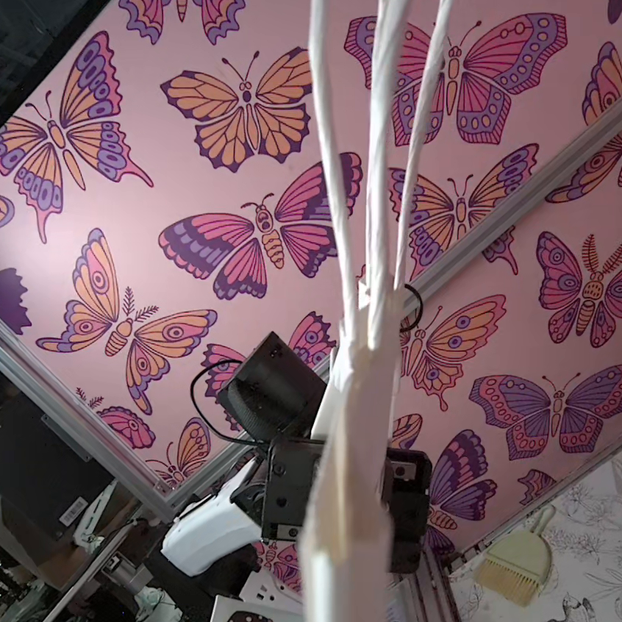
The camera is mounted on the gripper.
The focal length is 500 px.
Measured side to side, is the hand brush at (514, 569) larger than 5 centimeters? True or false? true
Actual length of the hand brush at (514, 569), please. Round it. approx. 16 centimeters
i need the depth for the hand brush at (514, 569)
Round it. approx. 76 centimeters
